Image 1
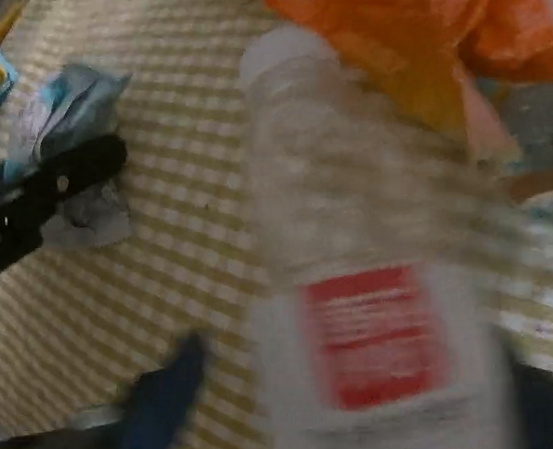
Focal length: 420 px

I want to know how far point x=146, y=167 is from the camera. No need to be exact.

about 17cm

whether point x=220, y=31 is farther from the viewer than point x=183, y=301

yes

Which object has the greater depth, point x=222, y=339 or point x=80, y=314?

point x=80, y=314

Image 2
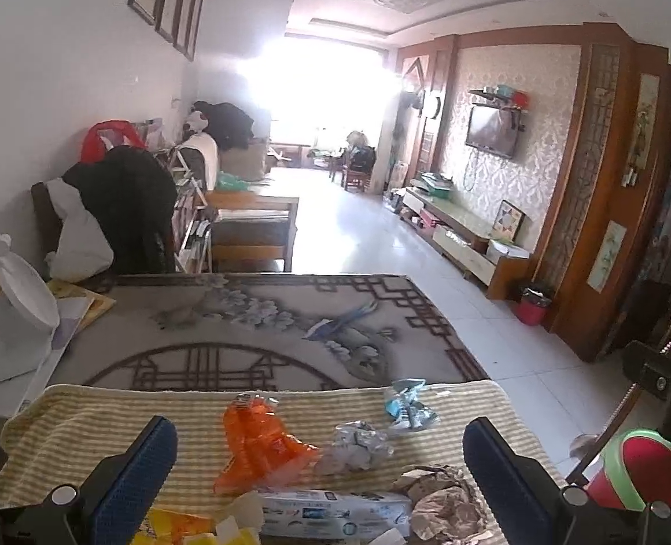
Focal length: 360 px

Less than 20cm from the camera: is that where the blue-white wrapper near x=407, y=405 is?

no

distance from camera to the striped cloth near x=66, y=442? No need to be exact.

about 30cm

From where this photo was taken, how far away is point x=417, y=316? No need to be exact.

about 69cm

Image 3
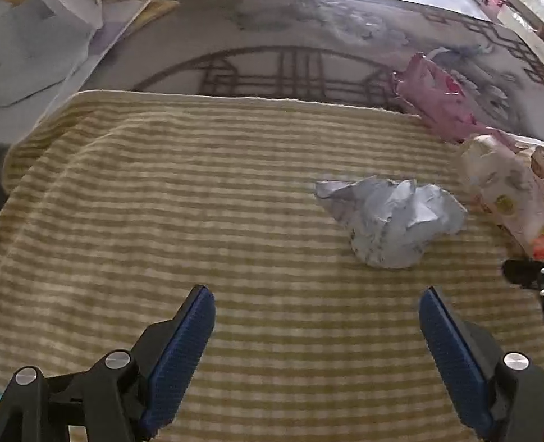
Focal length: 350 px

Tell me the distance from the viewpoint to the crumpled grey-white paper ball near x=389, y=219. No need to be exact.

about 19cm

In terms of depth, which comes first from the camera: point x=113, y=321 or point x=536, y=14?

point x=113, y=321

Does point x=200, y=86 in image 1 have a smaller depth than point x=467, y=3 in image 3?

yes

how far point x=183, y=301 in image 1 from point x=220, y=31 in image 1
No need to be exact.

about 11cm

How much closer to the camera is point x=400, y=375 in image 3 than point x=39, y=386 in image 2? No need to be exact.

17cm

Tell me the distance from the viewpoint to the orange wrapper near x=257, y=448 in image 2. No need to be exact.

about 32cm

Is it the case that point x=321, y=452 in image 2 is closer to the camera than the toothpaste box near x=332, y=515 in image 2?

no

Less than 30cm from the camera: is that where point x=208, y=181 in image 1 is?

yes

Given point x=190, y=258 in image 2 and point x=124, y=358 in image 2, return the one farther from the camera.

point x=190, y=258 in image 2

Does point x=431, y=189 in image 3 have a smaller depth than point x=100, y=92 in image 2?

yes

